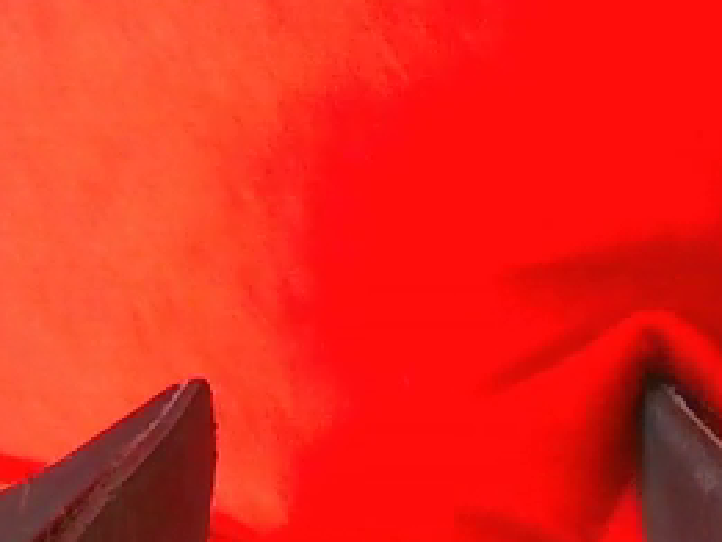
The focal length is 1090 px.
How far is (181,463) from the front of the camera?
130 millimetres

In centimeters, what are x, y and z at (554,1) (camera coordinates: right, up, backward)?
(2.6, 3.6, -14.2)

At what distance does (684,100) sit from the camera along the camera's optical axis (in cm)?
13.7

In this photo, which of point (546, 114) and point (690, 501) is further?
point (546, 114)

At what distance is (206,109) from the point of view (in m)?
0.18

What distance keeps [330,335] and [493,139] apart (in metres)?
0.05

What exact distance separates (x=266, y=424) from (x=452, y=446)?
0.04m

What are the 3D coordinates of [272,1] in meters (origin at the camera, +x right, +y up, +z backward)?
(-0.013, 0.041, -0.167)

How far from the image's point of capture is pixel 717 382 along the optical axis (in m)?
0.14

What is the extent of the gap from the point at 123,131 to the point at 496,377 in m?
0.08

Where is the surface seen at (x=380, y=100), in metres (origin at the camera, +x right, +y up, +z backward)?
(0.003, 0.025, -0.162)

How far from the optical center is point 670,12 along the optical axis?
13.5 cm

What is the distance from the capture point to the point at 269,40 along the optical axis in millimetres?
169

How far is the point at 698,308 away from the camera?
0.480 feet

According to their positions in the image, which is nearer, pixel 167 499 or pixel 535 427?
pixel 167 499

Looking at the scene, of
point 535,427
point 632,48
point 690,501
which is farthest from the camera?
point 535,427

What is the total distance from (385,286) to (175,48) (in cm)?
5.2

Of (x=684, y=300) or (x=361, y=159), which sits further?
(x=361, y=159)

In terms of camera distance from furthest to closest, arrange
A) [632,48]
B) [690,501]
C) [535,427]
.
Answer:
[535,427] > [632,48] > [690,501]

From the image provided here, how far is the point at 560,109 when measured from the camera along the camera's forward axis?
0.482 feet

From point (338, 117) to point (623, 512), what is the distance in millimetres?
74

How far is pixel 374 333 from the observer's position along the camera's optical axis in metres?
0.18

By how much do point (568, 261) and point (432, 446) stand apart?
4.1 cm
